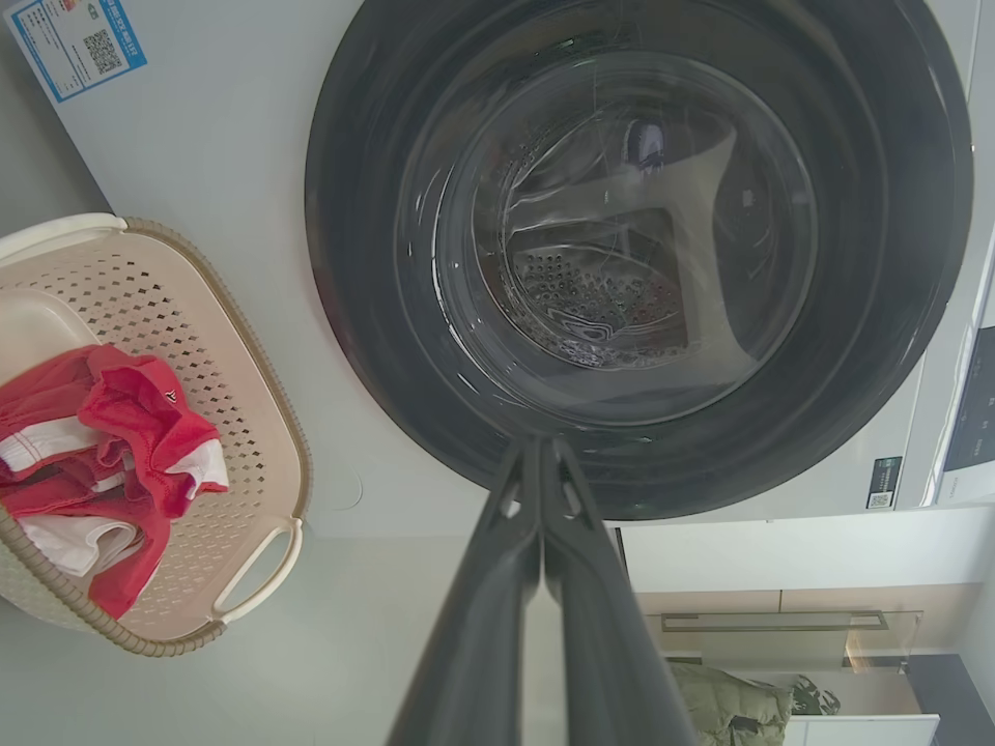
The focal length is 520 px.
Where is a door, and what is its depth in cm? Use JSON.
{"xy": [365, 310], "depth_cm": 39.6}
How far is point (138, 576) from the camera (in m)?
0.330
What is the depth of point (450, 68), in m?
0.329
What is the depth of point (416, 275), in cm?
39.8
